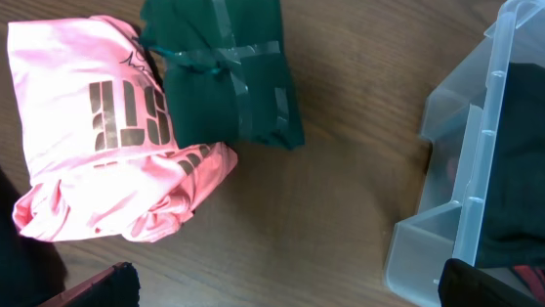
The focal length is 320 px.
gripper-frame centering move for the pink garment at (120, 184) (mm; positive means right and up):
[-134, -57]
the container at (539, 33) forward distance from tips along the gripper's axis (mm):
224
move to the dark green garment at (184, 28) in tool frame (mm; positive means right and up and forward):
[-91, 57, 246]
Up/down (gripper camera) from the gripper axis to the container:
up
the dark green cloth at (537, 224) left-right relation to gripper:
right
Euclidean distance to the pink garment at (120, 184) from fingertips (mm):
214
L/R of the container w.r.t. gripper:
right
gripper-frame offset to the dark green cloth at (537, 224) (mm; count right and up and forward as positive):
[216, -90, 147]
